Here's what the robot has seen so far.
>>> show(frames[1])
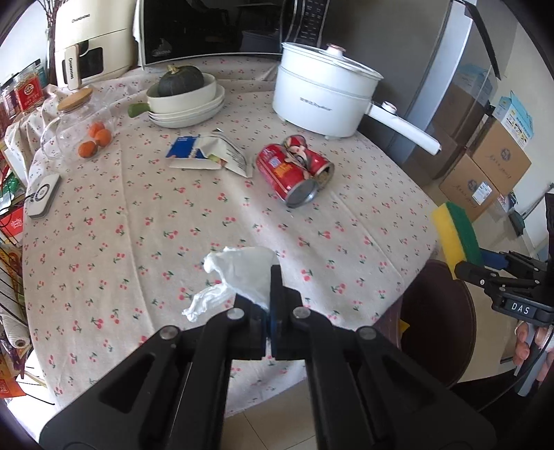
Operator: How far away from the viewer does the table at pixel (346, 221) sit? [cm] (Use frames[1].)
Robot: 28.7
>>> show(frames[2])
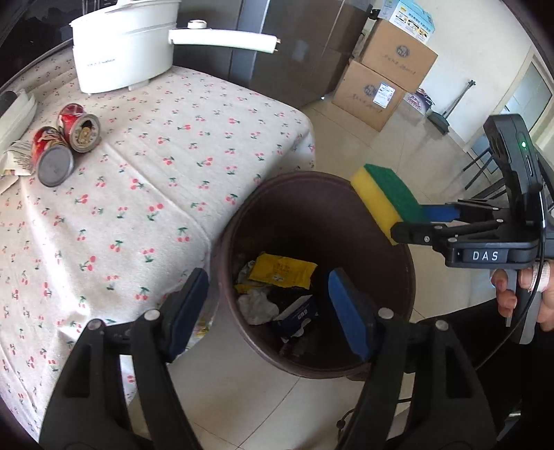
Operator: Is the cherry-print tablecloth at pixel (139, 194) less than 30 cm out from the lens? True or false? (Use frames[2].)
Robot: true
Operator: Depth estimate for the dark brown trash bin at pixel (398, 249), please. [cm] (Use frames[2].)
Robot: 26.7
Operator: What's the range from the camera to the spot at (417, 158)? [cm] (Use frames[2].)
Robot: 101.1
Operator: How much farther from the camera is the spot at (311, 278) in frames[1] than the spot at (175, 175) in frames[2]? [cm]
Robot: 3.1
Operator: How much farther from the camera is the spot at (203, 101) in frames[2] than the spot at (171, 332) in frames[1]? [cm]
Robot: 21.6
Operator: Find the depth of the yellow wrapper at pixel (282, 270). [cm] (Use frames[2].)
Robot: 40.6
